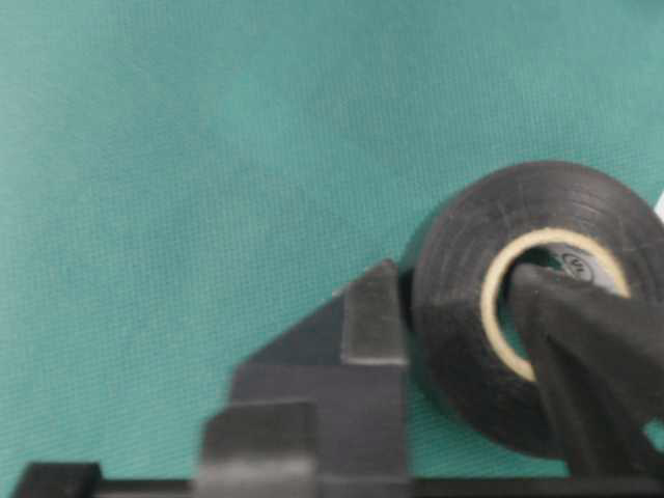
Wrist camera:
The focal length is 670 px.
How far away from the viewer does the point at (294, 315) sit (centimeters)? 17.2 cm
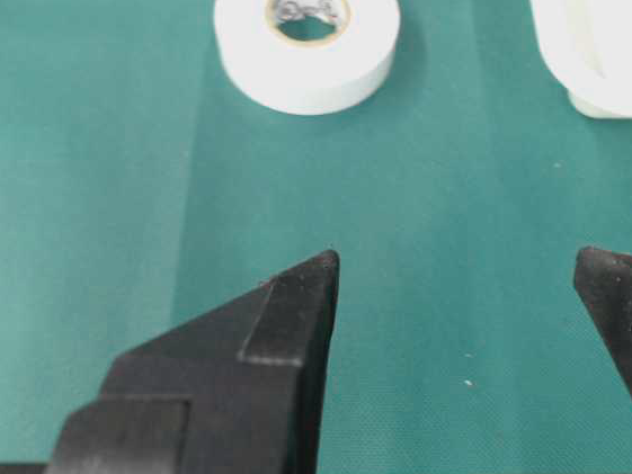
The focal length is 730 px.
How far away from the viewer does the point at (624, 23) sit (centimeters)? 32.3 cm
